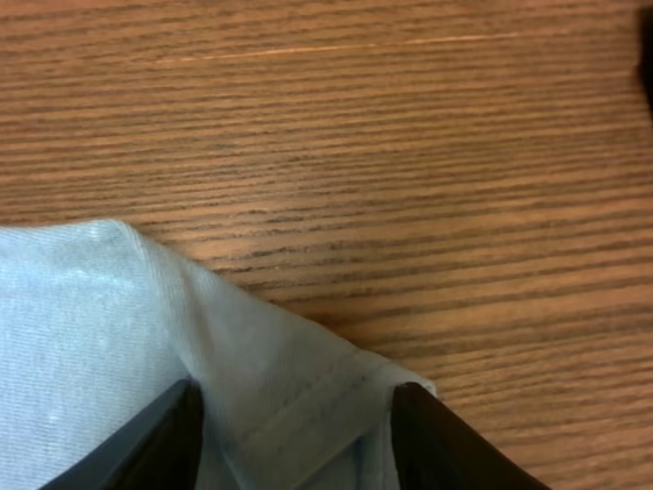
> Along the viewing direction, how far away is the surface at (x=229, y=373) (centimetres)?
It's roughly 10.2 cm from the lens.
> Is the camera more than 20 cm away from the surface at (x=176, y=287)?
no
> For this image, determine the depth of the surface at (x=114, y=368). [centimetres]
About 10.4 cm.
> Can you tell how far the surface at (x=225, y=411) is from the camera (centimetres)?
Its depth is about 10.0 cm.
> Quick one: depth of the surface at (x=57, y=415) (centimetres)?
It's 10.0 cm away.
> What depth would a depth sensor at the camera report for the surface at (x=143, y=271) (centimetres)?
That's 10.7 cm.
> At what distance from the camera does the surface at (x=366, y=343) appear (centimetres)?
Its depth is about 11.4 cm.
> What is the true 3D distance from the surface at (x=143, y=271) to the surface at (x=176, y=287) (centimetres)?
Close to 1.0 cm.
